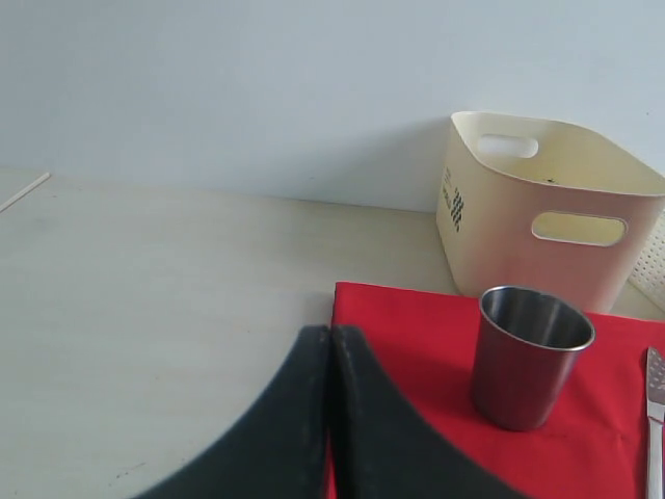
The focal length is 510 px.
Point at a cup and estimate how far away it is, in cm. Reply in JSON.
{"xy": [527, 355], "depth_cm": 32.9}
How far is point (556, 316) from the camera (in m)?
0.377
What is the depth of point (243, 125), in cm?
66.2
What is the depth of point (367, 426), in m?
0.076
